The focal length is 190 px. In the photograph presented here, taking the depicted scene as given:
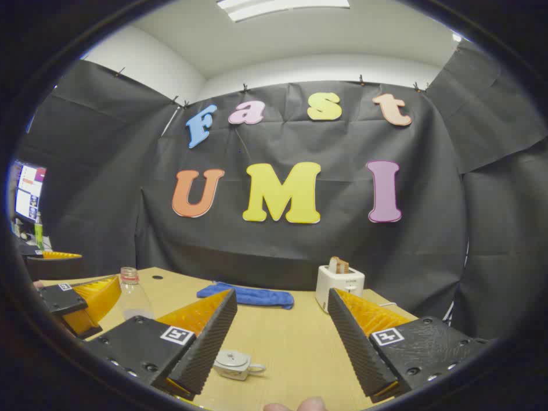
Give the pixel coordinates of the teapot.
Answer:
[234,364]

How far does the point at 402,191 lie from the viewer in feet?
2.144

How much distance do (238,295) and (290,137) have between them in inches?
33.71

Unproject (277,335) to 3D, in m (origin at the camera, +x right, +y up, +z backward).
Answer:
(0.002, -0.382, -0.366)

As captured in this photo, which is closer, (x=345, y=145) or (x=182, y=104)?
(x=345, y=145)

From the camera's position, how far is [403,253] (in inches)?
24.20

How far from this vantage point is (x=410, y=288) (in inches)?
22.19

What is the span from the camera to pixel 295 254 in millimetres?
749

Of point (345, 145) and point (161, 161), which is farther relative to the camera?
point (161, 161)

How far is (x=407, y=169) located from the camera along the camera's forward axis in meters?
0.658

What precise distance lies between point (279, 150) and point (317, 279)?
696mm

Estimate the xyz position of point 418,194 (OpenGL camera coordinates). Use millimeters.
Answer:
(631, 62, -626)

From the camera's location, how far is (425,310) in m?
0.492

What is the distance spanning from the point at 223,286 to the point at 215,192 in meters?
0.518

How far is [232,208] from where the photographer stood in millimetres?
869

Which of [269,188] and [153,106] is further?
[153,106]

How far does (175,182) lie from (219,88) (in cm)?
144.8

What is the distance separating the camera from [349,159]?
767 mm
